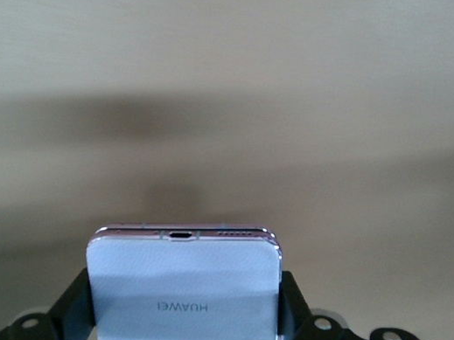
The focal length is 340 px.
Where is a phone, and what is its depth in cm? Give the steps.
Location: (181, 291)
Edges: (92, 291), (278, 291)
Size in pixels = 278 − 92 = 186 px
Real size ≈ 7.2 cm
Distance from the camera = focal length × real size ÷ size in pixels = 340 × 7.2 ÷ 186 = 13.2 cm
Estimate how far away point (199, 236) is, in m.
0.128
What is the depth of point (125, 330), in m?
0.135
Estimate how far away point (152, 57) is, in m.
0.210
